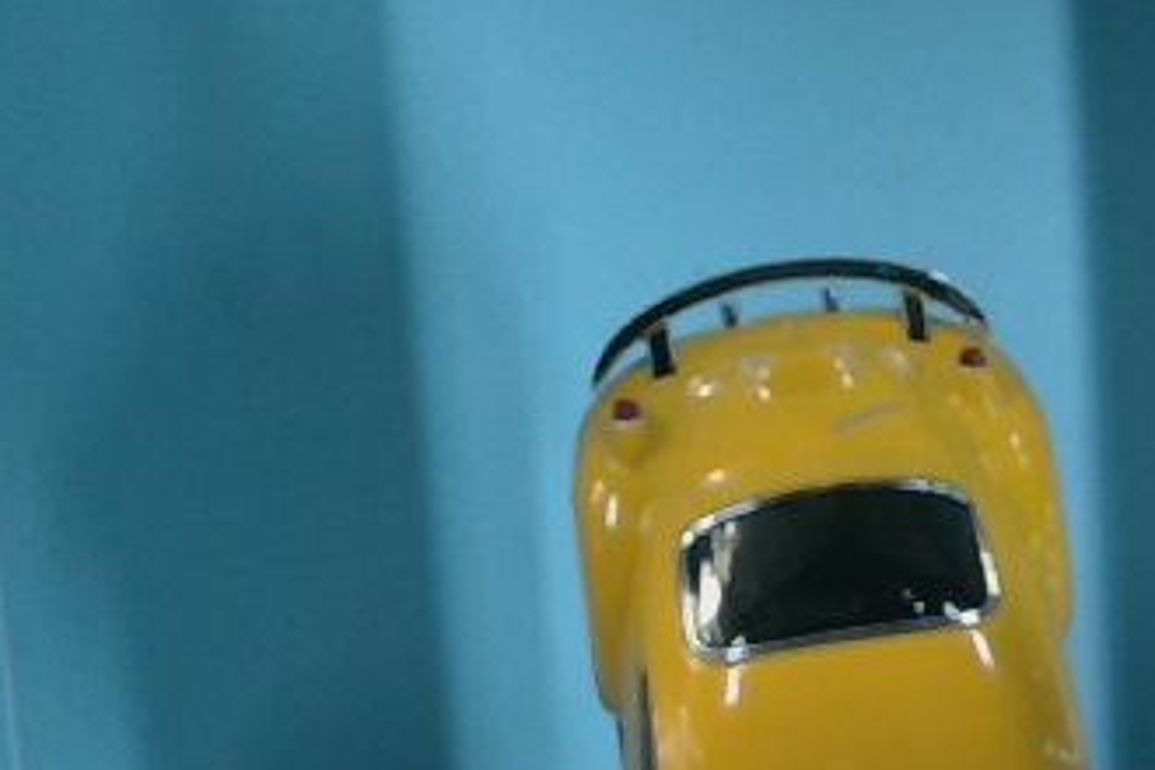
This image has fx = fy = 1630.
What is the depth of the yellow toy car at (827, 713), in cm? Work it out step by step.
Physical span ≈ 4.0 cm
Edges: (622, 736), (1070, 686)
Span in the image = sqrt((1070 - 622)^2 + (736 - 686)^2) = 451 px
Depth = focal length * physical span / span in the image = 1630 * 4.0 / 451 = 14.5 cm
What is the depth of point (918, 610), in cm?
13.6
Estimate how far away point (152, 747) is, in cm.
23.3
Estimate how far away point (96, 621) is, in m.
0.231
